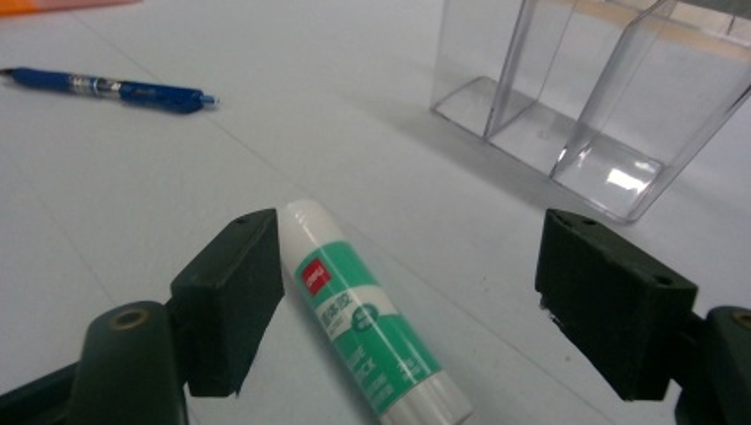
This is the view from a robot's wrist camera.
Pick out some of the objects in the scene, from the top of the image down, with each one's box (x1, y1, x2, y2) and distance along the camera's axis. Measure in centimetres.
clear plastic organizer: [430, 0, 751, 221]; 15.5 cm
blue pen: [0, 67, 218, 113]; 22.7 cm
green glue stick: [278, 200, 473, 425]; 11.8 cm

